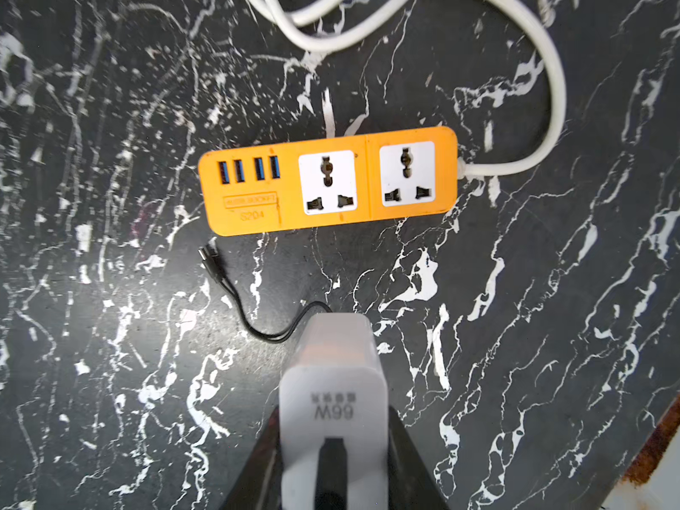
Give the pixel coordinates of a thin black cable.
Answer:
(246, 321)

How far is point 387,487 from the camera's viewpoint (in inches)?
3.05

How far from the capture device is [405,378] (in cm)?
24.5

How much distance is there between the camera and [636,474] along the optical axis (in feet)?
0.917

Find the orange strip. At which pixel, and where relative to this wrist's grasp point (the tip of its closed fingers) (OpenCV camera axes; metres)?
[326, 181], offset (-0.009, -0.095, 0.085)

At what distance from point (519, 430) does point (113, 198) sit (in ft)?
1.256

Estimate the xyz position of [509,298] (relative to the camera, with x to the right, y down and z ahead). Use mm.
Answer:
(138, 33, 233)

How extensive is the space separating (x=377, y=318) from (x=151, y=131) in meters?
0.208

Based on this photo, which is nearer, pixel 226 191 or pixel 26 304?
pixel 226 191

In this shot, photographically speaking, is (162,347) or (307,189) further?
(162,347)

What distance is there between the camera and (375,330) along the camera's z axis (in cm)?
23.4

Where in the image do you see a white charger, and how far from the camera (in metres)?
(333, 379), 0.075 metres

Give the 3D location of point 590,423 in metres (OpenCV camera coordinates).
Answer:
(0.231, 0.145, 0.262)

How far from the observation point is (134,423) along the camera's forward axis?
246 mm

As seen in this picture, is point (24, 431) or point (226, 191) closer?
point (226, 191)

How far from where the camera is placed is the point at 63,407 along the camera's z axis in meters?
0.240

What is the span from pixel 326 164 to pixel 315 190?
0.016 m

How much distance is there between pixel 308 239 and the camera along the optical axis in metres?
0.217

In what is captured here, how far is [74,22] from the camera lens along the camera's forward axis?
18.2 cm

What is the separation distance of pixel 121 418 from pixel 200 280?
142mm
